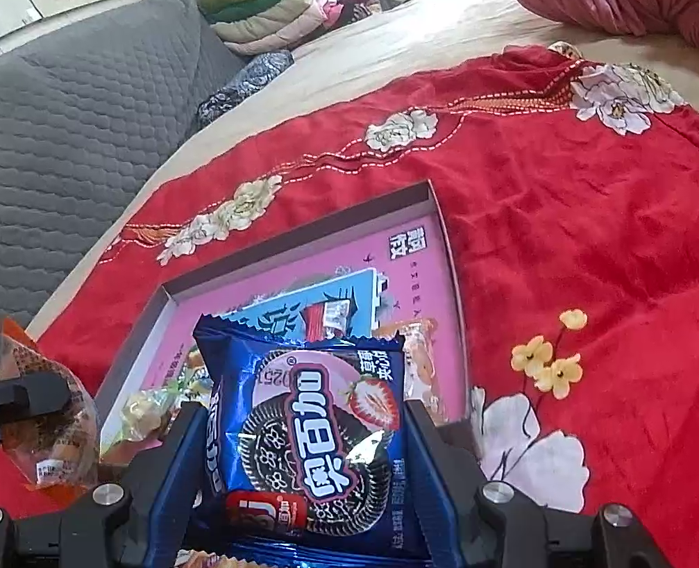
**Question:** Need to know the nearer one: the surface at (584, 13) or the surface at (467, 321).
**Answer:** the surface at (467, 321)

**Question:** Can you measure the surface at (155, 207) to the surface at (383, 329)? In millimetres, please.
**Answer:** ~616 mm

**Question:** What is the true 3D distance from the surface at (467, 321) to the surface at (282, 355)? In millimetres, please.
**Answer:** ~170 mm

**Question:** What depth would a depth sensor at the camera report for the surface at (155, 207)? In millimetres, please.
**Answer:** ~731 mm

